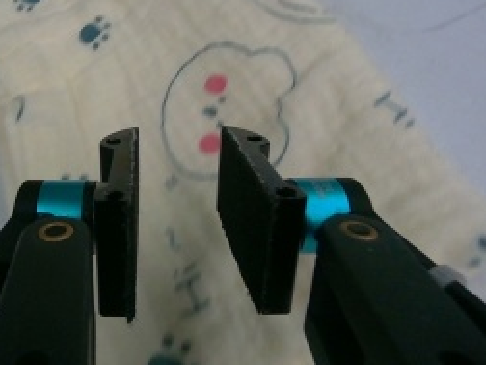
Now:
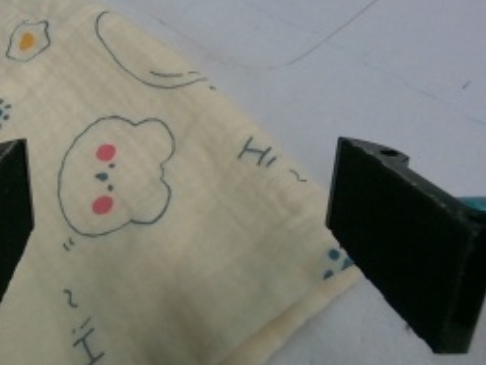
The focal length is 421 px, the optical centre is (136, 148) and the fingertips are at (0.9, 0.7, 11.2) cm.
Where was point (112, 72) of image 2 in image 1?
out of view
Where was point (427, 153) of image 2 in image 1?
out of view
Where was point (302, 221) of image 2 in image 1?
[447, 193]
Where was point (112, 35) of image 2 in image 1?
out of view
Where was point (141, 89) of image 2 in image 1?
[263, 18]
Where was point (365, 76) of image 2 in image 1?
out of view
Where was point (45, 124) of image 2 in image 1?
[147, 48]
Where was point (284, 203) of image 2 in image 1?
[427, 166]
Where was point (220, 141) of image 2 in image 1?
[356, 83]
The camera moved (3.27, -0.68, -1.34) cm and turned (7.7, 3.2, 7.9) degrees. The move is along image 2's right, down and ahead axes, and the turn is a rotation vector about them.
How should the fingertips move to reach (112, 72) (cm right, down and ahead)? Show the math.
Match in image 1: out of view, so can't triangulate
Estimated depth ~ 19.0 cm
Right of the camera = (x - centre x) * depth / focal length = (112 - 136) * 19.0 / 421 = -1.1 cm
Down from the camera = (y - centre y) * depth / focal length = (72 - 148) * 19.0 / 421 = -3.4 cm
From the fingertips = (right, down, depth) - fingertips = (-1.1, -3.4, 19.0) - (0.9, 0.7, 11.2) = (-2.0, -4.1, 7.8) cm
If I closed now, would that point be between the fingertips? no
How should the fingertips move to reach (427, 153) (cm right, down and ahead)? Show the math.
Match in image 1: out of view, so can't triangulate
Estimated depth ~ 14.8 cm
Right of the camera = (x - centre x) * depth / focal length = (427 - 136) * 14.8 / 421 = 10.2 cm
Down from the camera = (y - centre y) * depth / focal length = (153 - 148) * 14.8 / 421 = 0.2 cm
From the fingertips = (right, down, depth) - fingertips = (10.2, 0.2, 14.8) - (0.9, 0.7, 11.2) = (9.3, -0.5, 3.6) cm
If I closed now, would that point be between the fingertips? no
